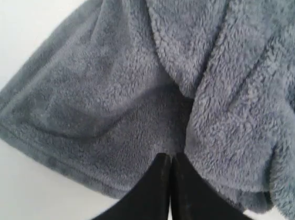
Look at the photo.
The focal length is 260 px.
lateral move to align with the towel located at x=210, y=92: right by 1.0 inches
depth of the towel located at x=210, y=92: 6.4 inches
the towel located at x=210, y=92 vertical displacement from end effector boresight, wrist camera: up by 1.1 inches
